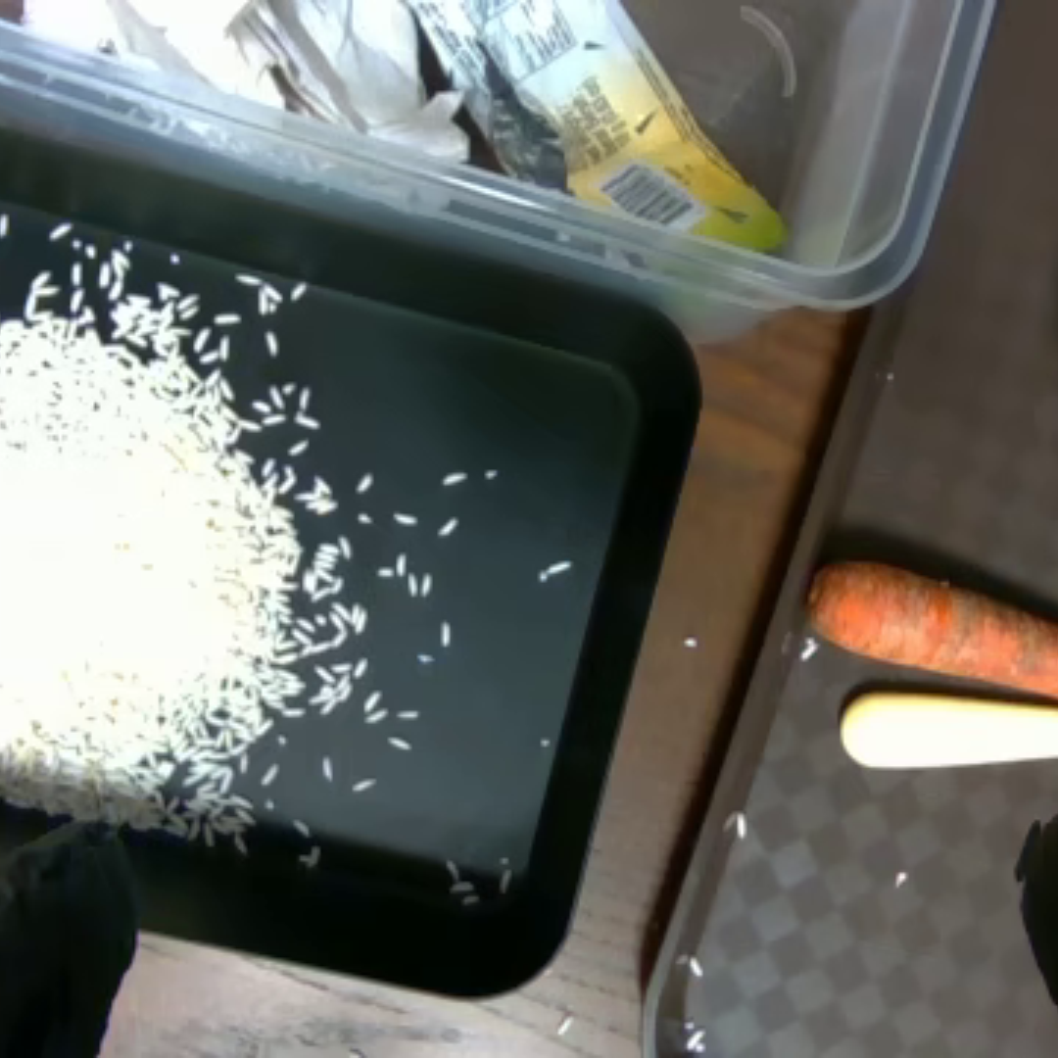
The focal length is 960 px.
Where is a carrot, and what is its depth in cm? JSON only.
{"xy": [900, 618], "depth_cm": 26.9}
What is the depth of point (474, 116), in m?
0.267
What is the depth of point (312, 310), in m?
0.279
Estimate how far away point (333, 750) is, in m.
0.278
